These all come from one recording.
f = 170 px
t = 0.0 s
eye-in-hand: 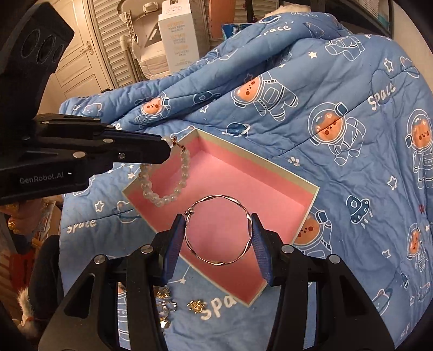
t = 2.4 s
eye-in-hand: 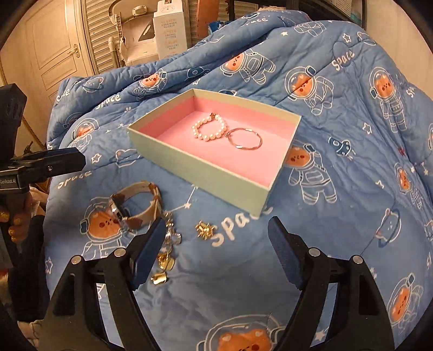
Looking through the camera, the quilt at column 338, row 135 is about 9.6 inches away.
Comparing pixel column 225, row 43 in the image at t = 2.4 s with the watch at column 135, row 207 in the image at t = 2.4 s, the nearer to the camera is the watch at column 135, row 207 in the image at t = 2.4 s.
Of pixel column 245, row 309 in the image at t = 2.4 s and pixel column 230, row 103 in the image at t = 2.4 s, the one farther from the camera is pixel column 230, row 103 in the image at t = 2.4 s.
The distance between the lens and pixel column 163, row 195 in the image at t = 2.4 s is 7.4 inches.
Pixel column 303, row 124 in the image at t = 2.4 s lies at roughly 10.8 inches from the camera.
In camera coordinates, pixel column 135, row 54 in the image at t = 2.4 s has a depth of 35.4 inches.
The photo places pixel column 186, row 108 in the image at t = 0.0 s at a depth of 12.8 inches.
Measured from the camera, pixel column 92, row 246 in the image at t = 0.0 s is 7.4 inches away.
